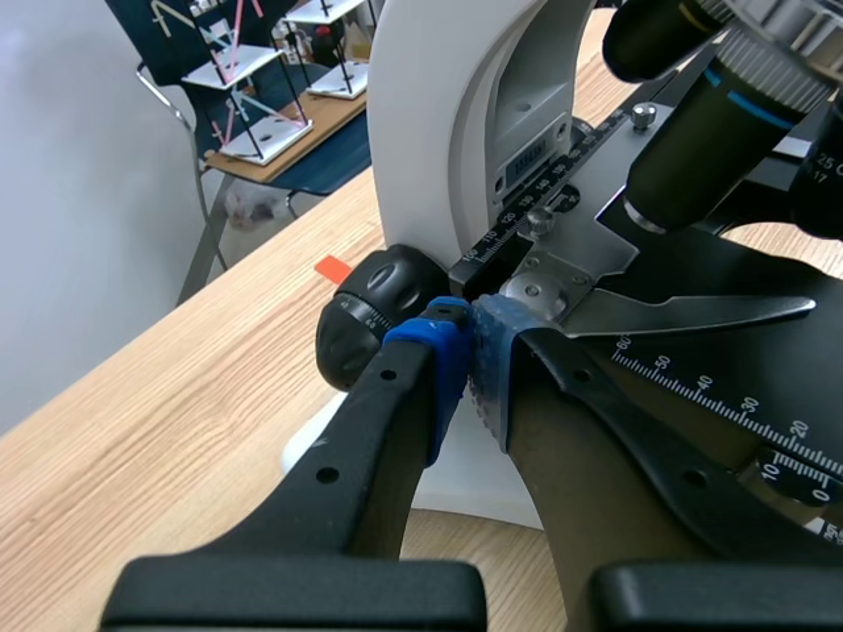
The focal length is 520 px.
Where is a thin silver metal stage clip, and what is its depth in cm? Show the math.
Position in the image: (659, 315)
Edges: (569, 314), (815, 304)
Size in pixels = sqrt((815 - 569)**2 + (314 - 304)**2) = 246 px
True size ~ 5.9 cm
Distance from the camera = focal length * true size / size in pixels = 520 * 5.9 / 246 = 12.5 cm
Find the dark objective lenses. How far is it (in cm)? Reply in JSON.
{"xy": [685, 158], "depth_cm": 11.2}
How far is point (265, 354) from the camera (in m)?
0.386
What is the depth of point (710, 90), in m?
0.105
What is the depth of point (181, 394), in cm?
37.4
